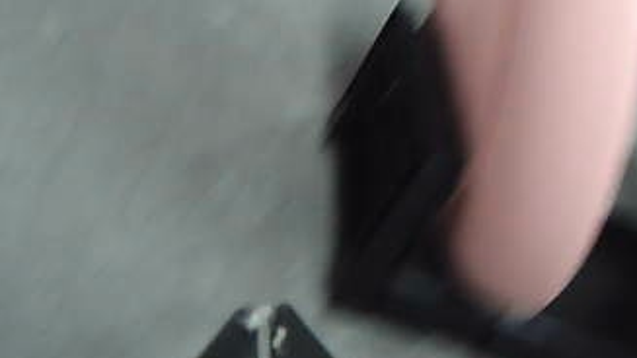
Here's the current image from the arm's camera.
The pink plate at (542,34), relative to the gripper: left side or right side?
Confirmed: right.
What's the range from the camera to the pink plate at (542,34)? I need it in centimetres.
Around 26.5 centimeters.
